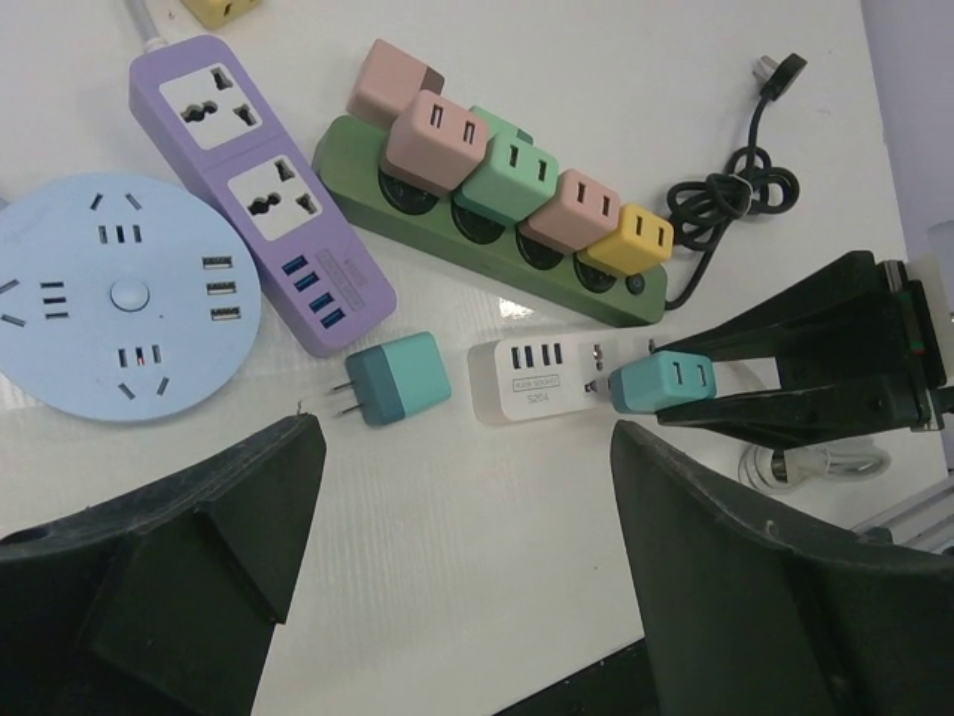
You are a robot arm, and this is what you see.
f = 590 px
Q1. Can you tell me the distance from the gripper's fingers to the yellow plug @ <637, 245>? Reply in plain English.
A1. Distance from the fingertips to the yellow plug @ <637, 245>: 228mm.

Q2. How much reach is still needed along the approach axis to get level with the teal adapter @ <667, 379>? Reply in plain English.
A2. Along where the gripper points, the separation between its tips and the teal adapter @ <667, 379> is 109mm.

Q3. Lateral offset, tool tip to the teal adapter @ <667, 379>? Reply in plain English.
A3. Compared with the fingertips, the teal adapter @ <667, 379> sits off to the side by 101mm to the right.

